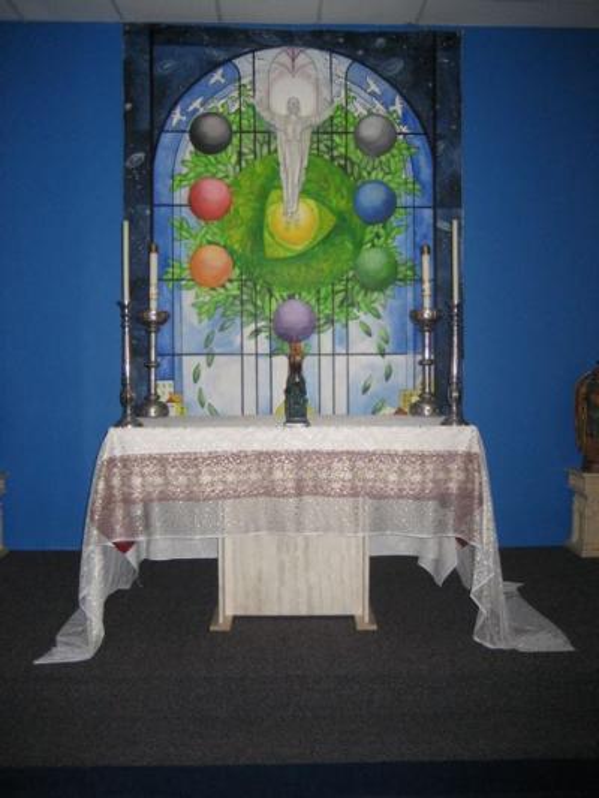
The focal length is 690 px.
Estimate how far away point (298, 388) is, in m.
3.178
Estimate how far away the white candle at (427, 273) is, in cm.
353.5
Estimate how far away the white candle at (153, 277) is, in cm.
341.8
